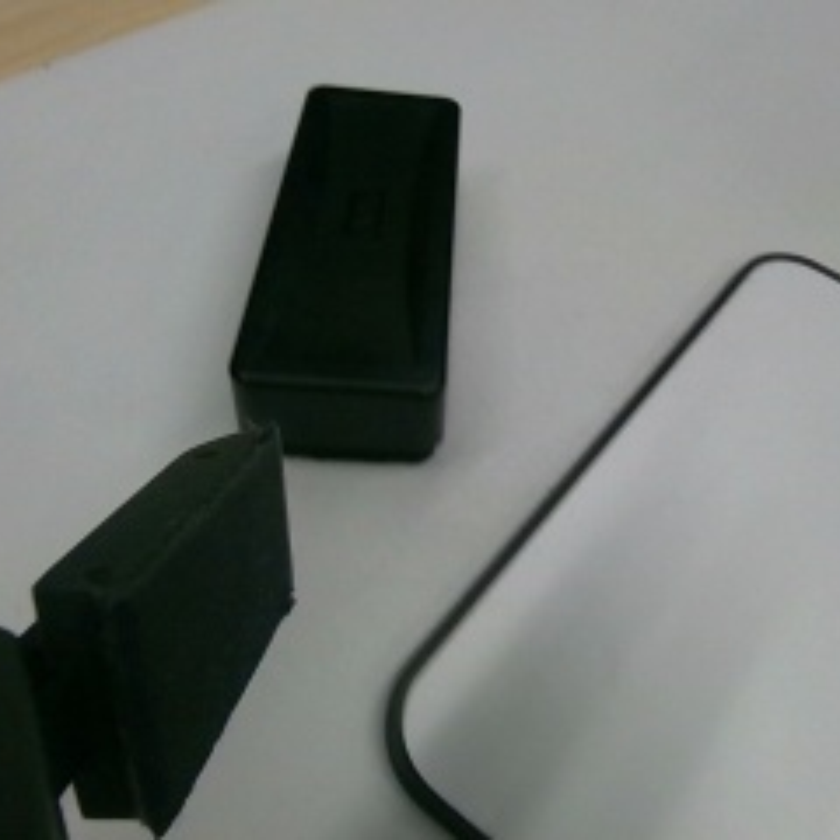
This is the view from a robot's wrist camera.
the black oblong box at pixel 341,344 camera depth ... 18.0 cm
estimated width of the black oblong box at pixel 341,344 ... 4.7 cm
